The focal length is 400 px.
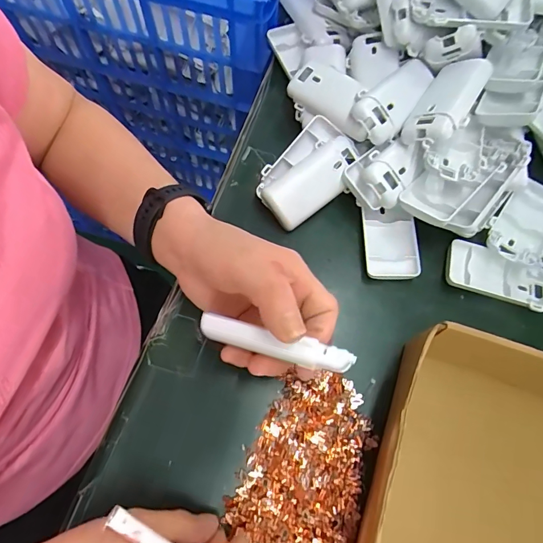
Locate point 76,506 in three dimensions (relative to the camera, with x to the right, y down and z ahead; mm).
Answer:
(-135, 163, 278)

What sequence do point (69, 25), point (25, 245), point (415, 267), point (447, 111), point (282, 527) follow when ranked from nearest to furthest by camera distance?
point (25, 245), point (282, 527), point (447, 111), point (415, 267), point (69, 25)

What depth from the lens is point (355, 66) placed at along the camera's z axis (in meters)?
0.378

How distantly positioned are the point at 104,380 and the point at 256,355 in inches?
7.74

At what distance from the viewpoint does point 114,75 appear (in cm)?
53.7

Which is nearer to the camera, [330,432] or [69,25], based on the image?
[330,432]

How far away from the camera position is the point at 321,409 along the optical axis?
30.3 centimetres

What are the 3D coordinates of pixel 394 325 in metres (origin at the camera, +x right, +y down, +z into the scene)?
(0.101, 0.044, 0.330)

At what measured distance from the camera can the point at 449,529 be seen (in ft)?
0.951

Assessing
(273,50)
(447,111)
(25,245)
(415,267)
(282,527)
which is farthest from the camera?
(273,50)

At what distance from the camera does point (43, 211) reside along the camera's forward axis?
0.824 ft

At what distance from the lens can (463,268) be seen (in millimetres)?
340

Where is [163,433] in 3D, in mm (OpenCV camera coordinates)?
(-81, 121, 298)

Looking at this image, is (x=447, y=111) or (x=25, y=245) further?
(x=447, y=111)

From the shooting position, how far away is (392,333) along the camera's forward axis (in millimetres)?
327

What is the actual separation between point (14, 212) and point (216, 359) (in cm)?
17.2

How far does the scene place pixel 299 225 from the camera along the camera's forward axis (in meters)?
0.361

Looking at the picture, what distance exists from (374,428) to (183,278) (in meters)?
0.181

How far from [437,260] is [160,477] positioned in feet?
0.929

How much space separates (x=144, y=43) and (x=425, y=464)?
1.695 ft

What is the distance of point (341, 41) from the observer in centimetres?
40.5

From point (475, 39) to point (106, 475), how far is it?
17.41 inches

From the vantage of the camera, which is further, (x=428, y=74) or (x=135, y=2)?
(x=135, y=2)
